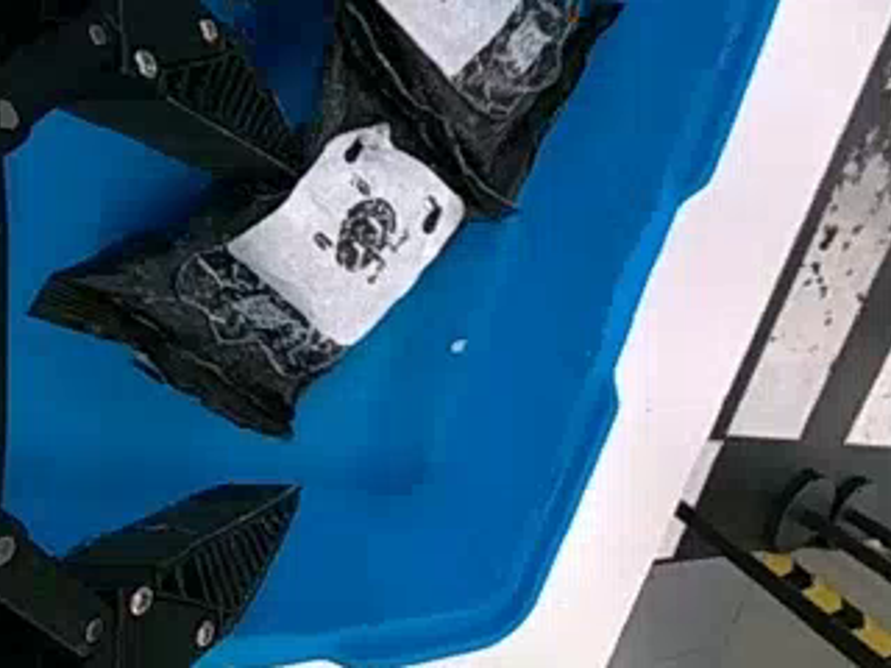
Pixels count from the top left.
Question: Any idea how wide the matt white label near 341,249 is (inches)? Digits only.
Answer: 2.5

